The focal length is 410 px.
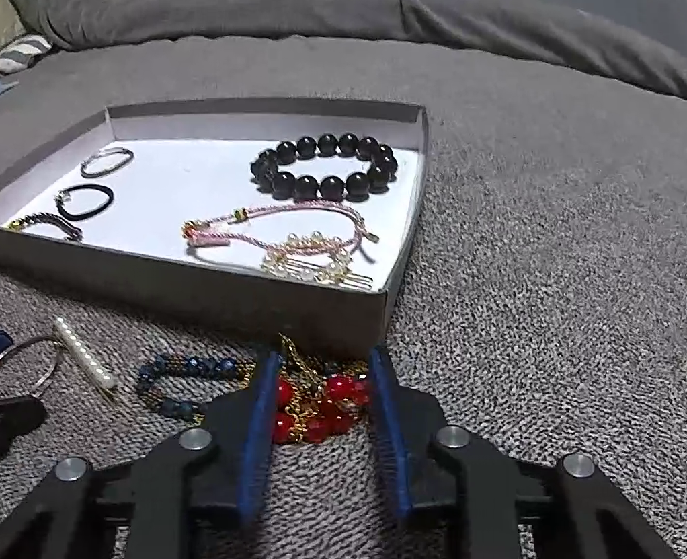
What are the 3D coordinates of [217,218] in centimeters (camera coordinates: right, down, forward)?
(-6.9, -3.4, 21.9)

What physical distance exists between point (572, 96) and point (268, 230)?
1.489 ft

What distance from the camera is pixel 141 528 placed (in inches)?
2.05

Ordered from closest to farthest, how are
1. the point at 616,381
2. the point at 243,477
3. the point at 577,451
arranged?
the point at 243,477 → the point at 577,451 → the point at 616,381

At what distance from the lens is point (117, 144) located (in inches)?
12.94

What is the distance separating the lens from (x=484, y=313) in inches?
6.58

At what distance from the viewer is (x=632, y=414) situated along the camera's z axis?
0.122 metres

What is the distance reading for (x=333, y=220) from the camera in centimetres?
22.0

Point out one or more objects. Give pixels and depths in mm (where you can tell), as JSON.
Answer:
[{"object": "pink cord bracelet", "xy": [278, 224]}, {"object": "silver bangle", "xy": [18, 367]}, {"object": "black bead bracelet", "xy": [325, 169]}, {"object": "pearl hair pin", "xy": [86, 356], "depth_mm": 145}, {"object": "grey knit bedspread", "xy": [592, 292], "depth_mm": 176}, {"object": "grey tray", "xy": [165, 270], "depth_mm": 146}]

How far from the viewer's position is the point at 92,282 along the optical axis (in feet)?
0.550

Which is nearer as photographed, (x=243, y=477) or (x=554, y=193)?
(x=243, y=477)

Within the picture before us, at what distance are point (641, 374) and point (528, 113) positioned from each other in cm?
32.0

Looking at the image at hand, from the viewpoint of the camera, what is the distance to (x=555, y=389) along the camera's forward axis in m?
0.135

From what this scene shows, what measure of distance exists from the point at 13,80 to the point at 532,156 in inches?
40.87

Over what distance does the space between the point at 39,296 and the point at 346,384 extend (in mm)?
166

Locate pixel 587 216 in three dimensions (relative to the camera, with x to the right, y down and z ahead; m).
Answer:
(0.154, -0.038, 0.226)

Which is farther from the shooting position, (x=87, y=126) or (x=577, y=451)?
(x=87, y=126)

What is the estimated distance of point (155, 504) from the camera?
5.8 cm
